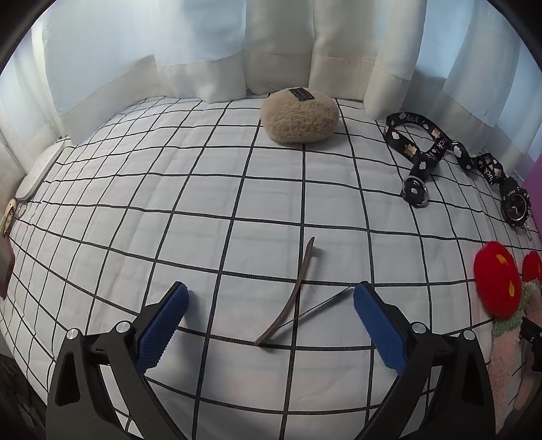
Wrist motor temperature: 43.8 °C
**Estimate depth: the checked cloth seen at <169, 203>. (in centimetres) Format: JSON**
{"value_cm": 14.7}

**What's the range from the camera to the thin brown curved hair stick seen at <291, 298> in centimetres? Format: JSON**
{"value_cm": 11.1}

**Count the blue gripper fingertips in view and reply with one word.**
Two

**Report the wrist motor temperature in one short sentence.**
The wrist motor temperature is 43.8 °C.

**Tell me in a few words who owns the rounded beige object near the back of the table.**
Can't tell from the photo.

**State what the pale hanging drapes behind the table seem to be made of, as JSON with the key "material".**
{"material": "fabric"}

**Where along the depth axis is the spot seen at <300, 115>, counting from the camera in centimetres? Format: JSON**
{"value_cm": 15.7}

